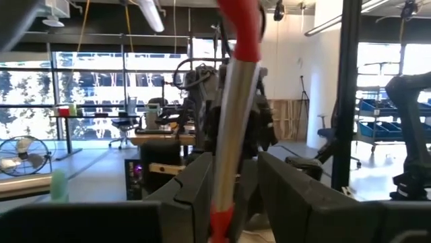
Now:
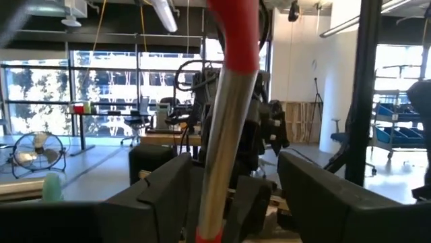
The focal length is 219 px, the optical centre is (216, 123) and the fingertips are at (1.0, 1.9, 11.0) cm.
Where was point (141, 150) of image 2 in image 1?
[150, 144]
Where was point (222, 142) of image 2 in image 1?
[232, 128]
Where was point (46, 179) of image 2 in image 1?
[53, 176]
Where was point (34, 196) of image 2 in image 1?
[42, 191]
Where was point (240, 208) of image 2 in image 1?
[245, 188]
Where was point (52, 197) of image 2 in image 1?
[60, 193]
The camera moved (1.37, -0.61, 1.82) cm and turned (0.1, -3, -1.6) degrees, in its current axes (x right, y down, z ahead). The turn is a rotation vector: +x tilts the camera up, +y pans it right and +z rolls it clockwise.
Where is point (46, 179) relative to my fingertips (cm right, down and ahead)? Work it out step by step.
Match in image 1: (53, 176)
Lens distortion: small
Corrected for the turn = (53, 176) rotated by (-0.1, 3, 1.6) degrees = (69, 170)
Parallax in x = 69 - 46 = 23 px
Pixels from centre = 69 - 216 = -147 px
Depth = (focal length · move right - pixels from centre · move ahead) / parallax = (219 · 1.37 - (-147) · 1.82) / 23 = (300.03 - (-267.54)) / 23 = 567.57 / 23 = 24.7 cm
Right of the camera ≈ -19.6 cm
Down from the camera ≈ 6.4 cm
Offset = (right, down, depth) - fingertips = (-19.6, 6.4, 24.7) - (1.0, 1.9, 11.0) = (-20.6, 4.5, 13.7) cm
Between the fingers? no
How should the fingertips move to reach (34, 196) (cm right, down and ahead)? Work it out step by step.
Match in image 1: (42, 191)
Lens distortion: small
Corrected for the turn = (42, 191) rotated by (-0.1, 3, 1.6) degrees = (58, 184)
Parallax in x = 58 - 34 = 24 px
Pixels from centre = 58 - 216 = -158 px
Depth = (focal length · move right - pixels from centre · move ahead) / parallax = (219 · 1.37 - (-158) · 1.82) / 24 = (300.03 - (-287.56)) / 24 = 587.59 / 24 = 24.5 cm
Right of the camera ≈ -20.8 cm
Down from the camera ≈ 8.2 cm
Offset = (right, down, depth) - fingertips = (-20.8, 8.2, 24.5) - (1.0, 1.9, 11.0) = (-21.8, 6.3, 13.5) cm
Between the fingers? no
